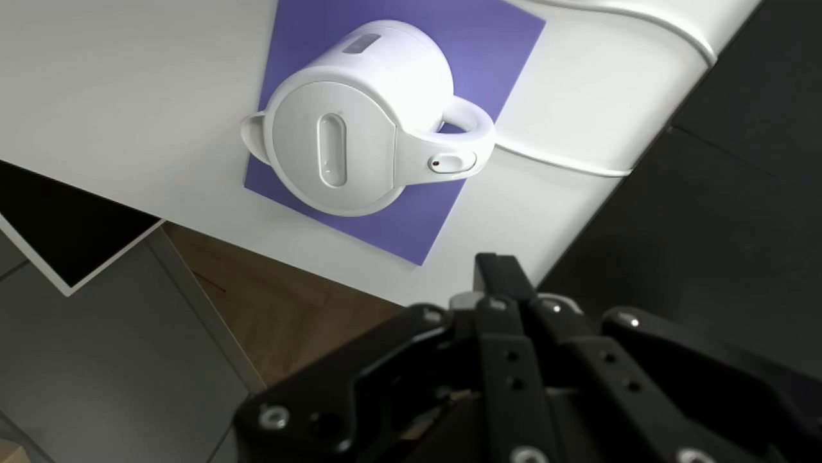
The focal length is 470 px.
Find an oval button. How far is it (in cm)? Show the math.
Pixel: (451, 162)
Edge pixels: (428, 164), (474, 161)
Size in the image = √((474 − 428)² + (164 − 161)²) = 46 px
True size ≈ 3.6 cm
Depth = focal length × true size ÷ size in the image = 470 × 3.6 ÷ 46 = 36.8 cm
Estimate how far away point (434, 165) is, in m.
0.356
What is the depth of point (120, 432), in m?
1.433
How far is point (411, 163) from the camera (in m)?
0.358
